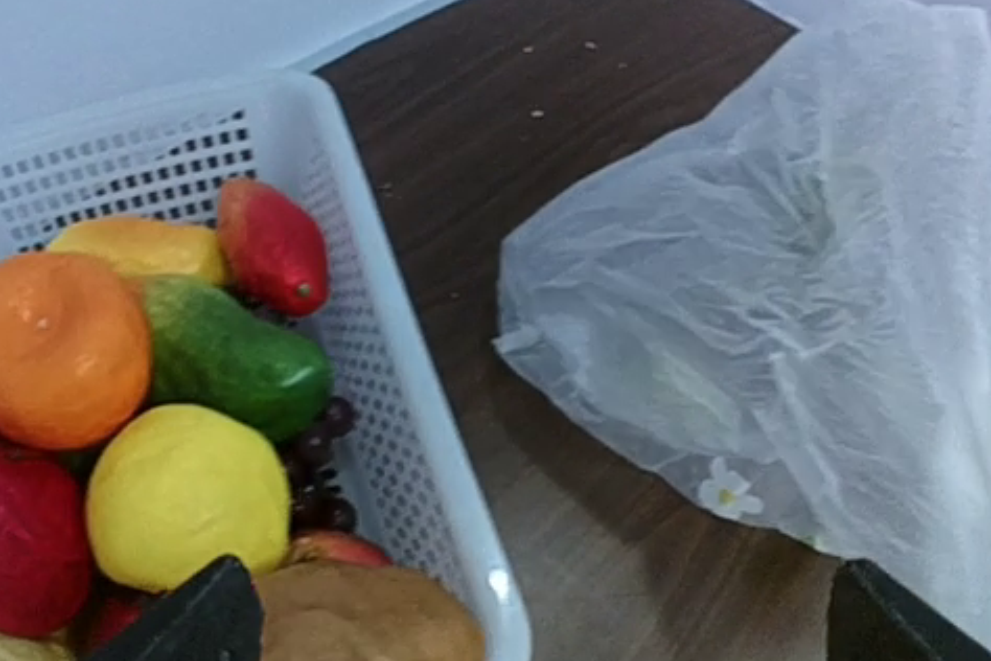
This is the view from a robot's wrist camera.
Question: For the red fruit at pixel [274, 247] and the yellow-green fruit at pixel [191, 488] to be equally far from the camera by moving only the red fruit at pixel [274, 247], should the red fruit at pixel [274, 247] go toward the camera or away from the camera?
Answer: Toward the camera

Question: If you stood behind the camera looking the way it points, which hand would be on the side of the yellow-green fruit at pixel [191, 488]: left or right?
Answer: Left

Question: Would the yellow-green fruit at pixel [191, 488] lead if the red fruit at pixel [274, 247] and the yellow-green fruit at pixel [191, 488] got reeled in toward the camera together?
Answer: Yes

Question: Would a small pan to the left move the yellow-green fruit at pixel [191, 488] closer to the edge of the picture?
Answer: No

